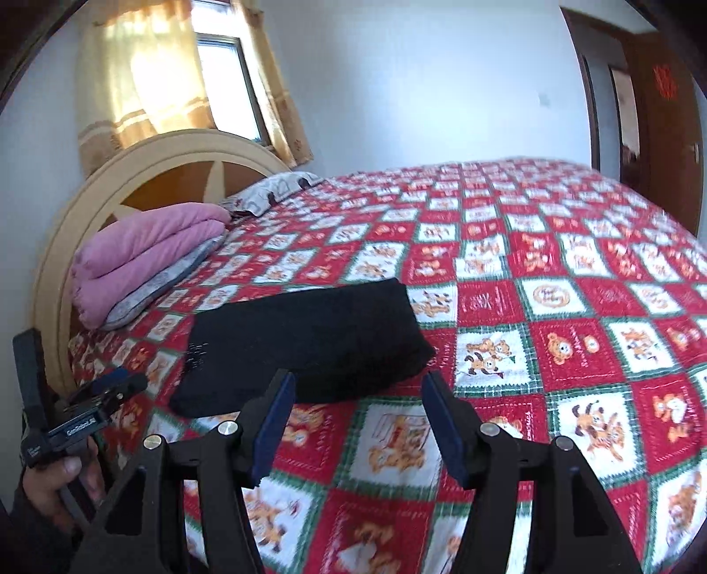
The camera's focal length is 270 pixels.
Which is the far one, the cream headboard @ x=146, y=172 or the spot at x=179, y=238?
The cream headboard @ x=146, y=172
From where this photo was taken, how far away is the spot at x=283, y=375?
10.9 centimetres
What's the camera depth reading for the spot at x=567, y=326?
23.3 centimetres
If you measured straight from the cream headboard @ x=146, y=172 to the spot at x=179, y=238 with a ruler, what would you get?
52.4 centimetres
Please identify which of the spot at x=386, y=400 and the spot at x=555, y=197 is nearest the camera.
The spot at x=386, y=400
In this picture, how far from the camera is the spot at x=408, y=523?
14.3 centimetres
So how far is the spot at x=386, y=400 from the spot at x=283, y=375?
15.2 centimetres
